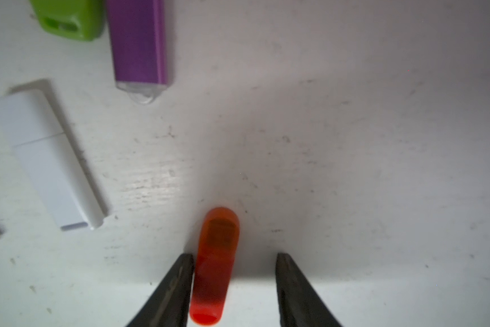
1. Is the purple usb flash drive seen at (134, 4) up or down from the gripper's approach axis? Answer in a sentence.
It's up in the gripper's frame.
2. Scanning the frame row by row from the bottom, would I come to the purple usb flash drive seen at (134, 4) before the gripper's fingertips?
No.
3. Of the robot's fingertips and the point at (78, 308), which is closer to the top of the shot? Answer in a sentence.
The robot's fingertips are closer to the top edge than the point at (78, 308).
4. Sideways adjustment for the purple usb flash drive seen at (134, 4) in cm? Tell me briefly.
Best guess: 2.9cm to the left.
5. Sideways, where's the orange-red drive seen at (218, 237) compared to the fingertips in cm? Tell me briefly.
Looks like 0.5cm to the left.
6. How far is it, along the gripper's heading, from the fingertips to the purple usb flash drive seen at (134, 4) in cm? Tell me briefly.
Approximately 0.7cm.
